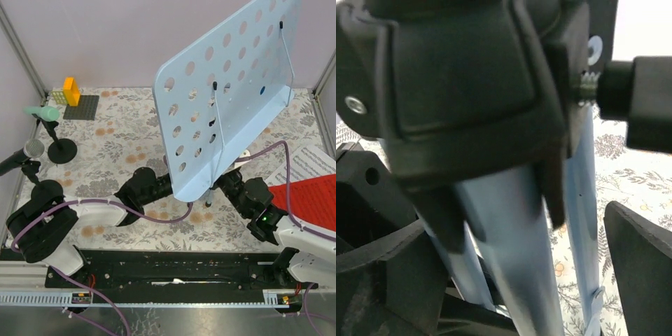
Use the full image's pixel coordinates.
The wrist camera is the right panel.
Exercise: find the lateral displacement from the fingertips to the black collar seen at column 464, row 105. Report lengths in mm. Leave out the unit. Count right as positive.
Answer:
-9
